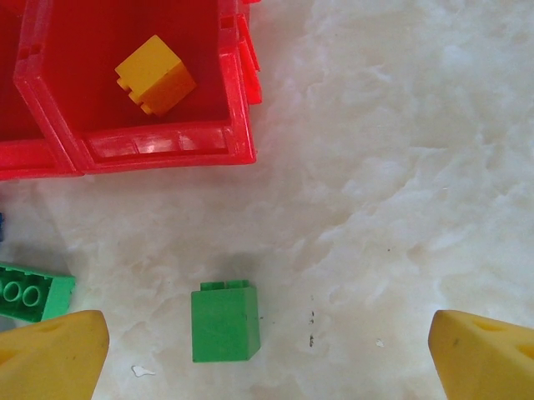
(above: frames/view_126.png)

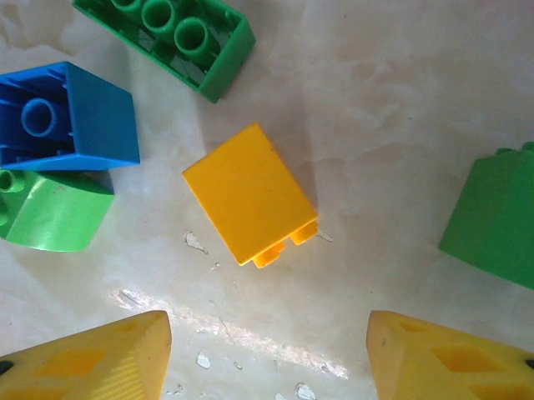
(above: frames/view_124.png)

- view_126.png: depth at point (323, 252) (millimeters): 210
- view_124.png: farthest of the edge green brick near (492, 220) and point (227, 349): point (227, 349)
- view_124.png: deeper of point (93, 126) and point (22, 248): point (22, 248)
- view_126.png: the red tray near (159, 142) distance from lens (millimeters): 202
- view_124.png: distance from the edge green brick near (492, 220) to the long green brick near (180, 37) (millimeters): 124
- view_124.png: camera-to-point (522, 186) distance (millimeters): 96
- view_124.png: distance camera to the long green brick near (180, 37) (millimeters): 123
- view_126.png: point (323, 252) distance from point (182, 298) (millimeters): 98
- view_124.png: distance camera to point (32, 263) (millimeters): 161
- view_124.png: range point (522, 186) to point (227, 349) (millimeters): 127
